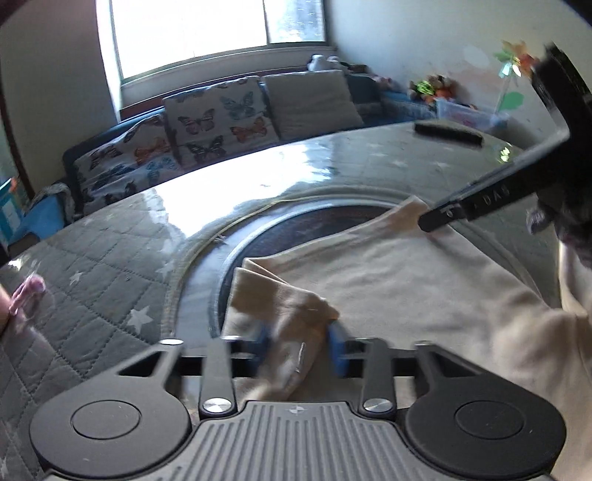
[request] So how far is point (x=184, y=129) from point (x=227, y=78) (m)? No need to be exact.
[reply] That's roughly 0.88m.
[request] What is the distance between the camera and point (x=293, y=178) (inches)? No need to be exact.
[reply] Approximately 14in.
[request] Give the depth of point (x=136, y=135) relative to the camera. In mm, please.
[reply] Looks like 1256mm.
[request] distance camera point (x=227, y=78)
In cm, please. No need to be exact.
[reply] I'd estimate 186cm.
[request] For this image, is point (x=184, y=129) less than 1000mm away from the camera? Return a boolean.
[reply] False
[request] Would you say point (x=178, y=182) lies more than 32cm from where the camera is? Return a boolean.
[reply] True
